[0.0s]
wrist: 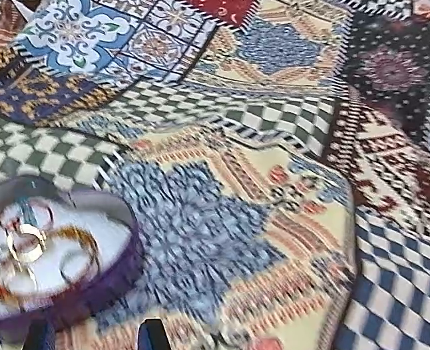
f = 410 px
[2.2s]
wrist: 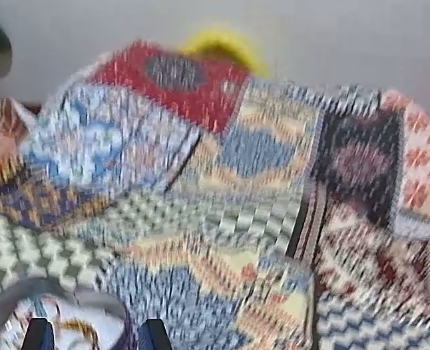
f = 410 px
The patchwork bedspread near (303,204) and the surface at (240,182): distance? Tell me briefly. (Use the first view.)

Close to 0.049 metres.

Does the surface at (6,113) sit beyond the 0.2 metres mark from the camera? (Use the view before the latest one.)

Yes.

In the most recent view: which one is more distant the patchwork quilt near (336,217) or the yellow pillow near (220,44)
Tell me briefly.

The yellow pillow is more distant.

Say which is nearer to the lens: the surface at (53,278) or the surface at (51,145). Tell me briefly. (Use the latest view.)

The surface at (53,278) sits closer.

